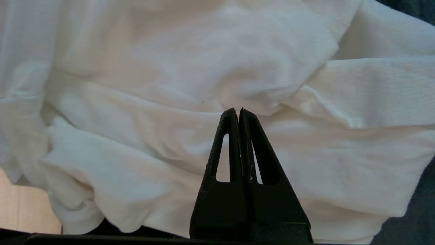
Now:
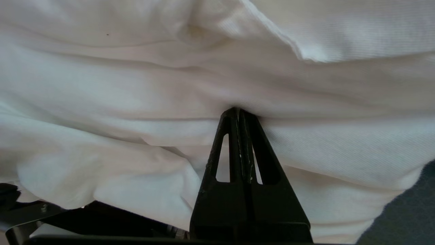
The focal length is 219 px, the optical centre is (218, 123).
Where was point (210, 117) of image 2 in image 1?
hidden
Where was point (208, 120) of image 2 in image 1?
hidden
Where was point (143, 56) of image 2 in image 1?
hidden
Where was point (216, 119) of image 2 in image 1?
hidden
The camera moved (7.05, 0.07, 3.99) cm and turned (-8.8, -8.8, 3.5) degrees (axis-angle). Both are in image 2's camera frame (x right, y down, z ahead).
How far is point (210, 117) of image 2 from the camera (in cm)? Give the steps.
Match in image 1: hidden, so can't triangulate
Estimated depth ≈ 12.7 cm
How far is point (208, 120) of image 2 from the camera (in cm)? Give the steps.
Match in image 1: hidden, so can't triangulate
Estimated depth ≈ 12.8 cm
